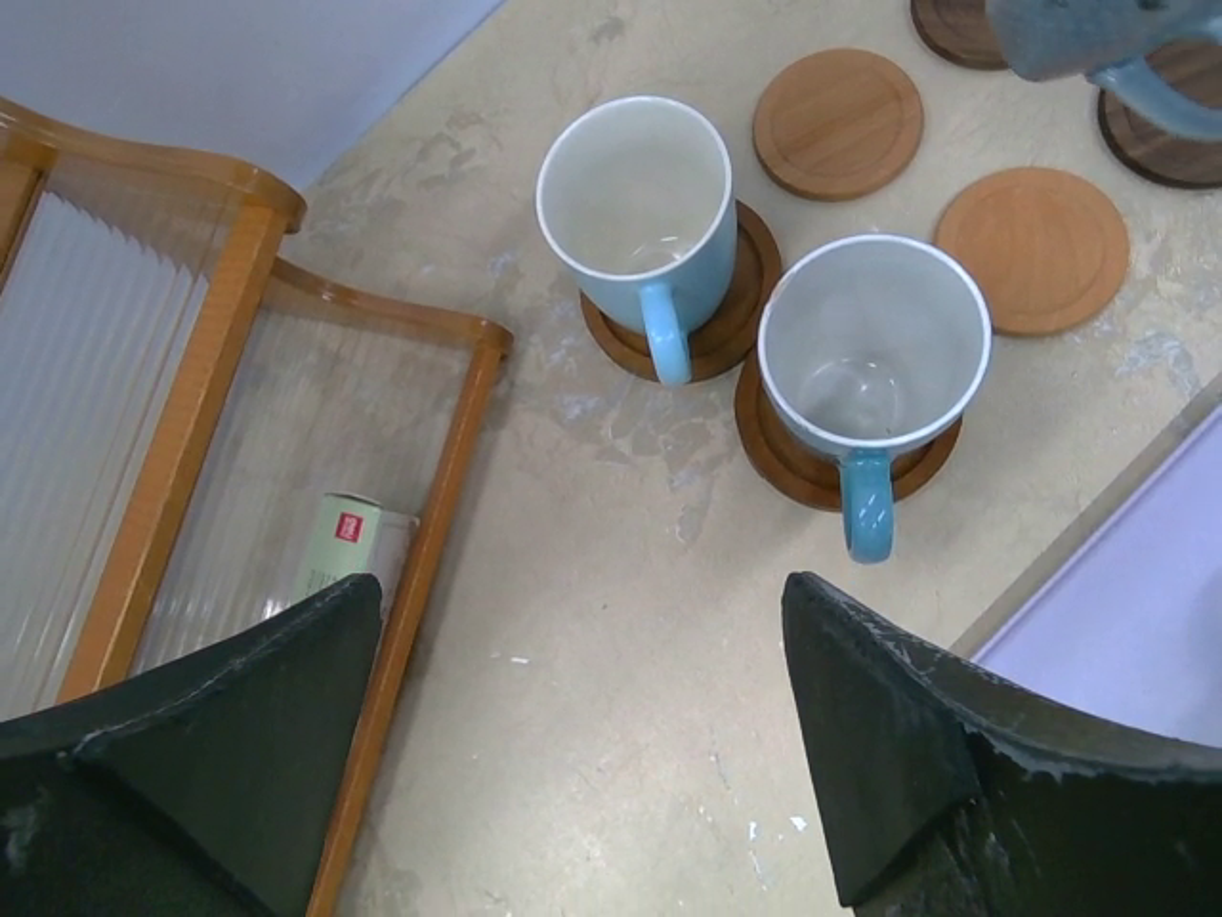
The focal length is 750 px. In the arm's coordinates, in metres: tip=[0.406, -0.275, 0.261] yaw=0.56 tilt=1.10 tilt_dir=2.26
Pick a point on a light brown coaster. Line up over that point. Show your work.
Light brown coaster: at (1037, 234)
Going straight down, the gripper lands at: (709, 630)
Gap right in the image ≈ 0.172 m
Gap up in the image ≈ 0.191 m
Image right, in the arm's axes = (cos(yaw), sin(yaw)) = (cos(0.56), sin(0.56)) = (0.847, 0.531)
Image up, in the arm's axes = (-sin(yaw), cos(yaw)) = (-0.531, 0.847)
Move = gap right × image right + gap up × image up = 0.172 × (0.847, 0.531) + 0.191 × (-0.531, 0.847) = (0.044, 0.253) m
Target = tip + move = (0.406, -0.275) + (0.044, 0.253) = (0.450, -0.022) m
Length of the move = √(0.044² + 0.253²) = 0.257 m
Lined up already (within 0.02 m)? 0.257 ≥ 0.02, so no
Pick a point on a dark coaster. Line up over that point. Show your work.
Dark coaster: at (808, 478)
Going straight down, the gripper lands at: (709, 630)
Gap right in the image ≈ 0.052 m
Gap up in the image ≈ 0.072 m
Image right, in the arm's axes = (cos(yaw), sin(yaw)) = (cos(0.56), sin(0.56)) = (0.847, 0.531)
Image up, in the arm's axes = (-sin(yaw), cos(yaw)) = (-0.531, 0.847)
Move = gap right × image right + gap up × image up = 0.052 × (0.847, 0.531) + 0.072 × (-0.531, 0.847) = (0.006, 0.089) m
Target = tip + move = (0.406, -0.275) + (0.006, 0.089) = (0.412, -0.186) m
Length of the move = √(0.006² + 0.089²) = 0.089 m
Lined up already (within 0.02 m)? 0.089 ≥ 0.02, so no
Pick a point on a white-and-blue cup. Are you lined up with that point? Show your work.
White-and-blue cup: at (634, 195)
Going straight down, the gripper lands at: (709, 630)
Gap right in the image ≈ -0.023 m
Gap up in the image ≈ 0.204 m
Image right, in the arm's axes = (cos(yaw), sin(yaw)) = (cos(0.56), sin(0.56)) = (0.847, 0.531)
Image up, in the arm's axes = (-sin(yaw), cos(yaw)) = (-0.531, 0.847)
Move = gap right × image right + gap up × image up = -0.023 × (0.847, 0.531) + 0.204 × (-0.531, 0.847) = (-0.128, 0.161) m
Target = tip + move = (0.406, -0.275) + (-0.128, 0.161) = (0.278, -0.114) m
Length of the move = √((-0.128)² + 0.161²) = 0.206 m
Lined up (within 0.02 m)? 0.206 ≥ 0.02, so no
